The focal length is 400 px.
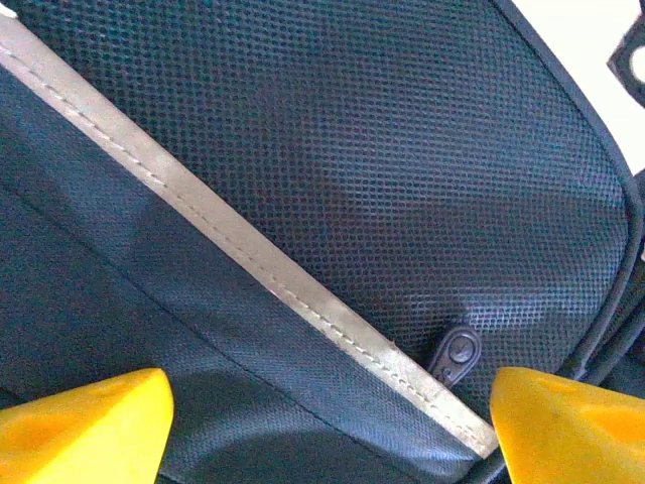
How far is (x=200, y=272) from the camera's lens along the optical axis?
9.2 cm

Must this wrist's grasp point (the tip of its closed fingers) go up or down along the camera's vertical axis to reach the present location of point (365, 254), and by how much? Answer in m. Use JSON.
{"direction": "up", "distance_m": 0.031}

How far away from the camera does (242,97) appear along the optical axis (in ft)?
0.30

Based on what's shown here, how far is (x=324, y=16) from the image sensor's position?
99mm

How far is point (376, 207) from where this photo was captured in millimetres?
104

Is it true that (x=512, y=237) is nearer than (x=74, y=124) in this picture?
No

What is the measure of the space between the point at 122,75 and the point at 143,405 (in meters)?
0.07

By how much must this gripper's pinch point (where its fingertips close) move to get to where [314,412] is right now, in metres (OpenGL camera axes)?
(-0.004, -0.010, -0.010)

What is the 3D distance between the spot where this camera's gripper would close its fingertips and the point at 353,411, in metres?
0.02

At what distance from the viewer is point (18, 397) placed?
83 mm

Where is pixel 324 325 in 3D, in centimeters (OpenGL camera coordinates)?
(0.0, -2.1, -10.0)

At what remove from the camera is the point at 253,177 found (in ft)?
0.31

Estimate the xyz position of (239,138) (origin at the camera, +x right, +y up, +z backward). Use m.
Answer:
(-0.020, 0.024, -0.093)

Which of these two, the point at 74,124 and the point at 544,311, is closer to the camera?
the point at 74,124

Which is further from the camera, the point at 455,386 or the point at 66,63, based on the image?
the point at 455,386

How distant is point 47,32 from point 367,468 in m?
0.13

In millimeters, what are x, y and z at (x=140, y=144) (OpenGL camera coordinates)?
(-40, 21, -86)

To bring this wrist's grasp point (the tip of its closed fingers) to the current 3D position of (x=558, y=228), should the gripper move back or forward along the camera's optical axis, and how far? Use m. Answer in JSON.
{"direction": "forward", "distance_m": 0.032}

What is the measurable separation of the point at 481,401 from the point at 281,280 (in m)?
0.07

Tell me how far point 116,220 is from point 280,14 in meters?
0.06

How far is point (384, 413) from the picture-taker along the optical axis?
10.9 cm

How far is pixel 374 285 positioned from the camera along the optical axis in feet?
0.34

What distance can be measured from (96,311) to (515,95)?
128 mm

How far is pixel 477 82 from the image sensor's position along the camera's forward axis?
0.11 meters

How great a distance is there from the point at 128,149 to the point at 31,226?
0.03 m
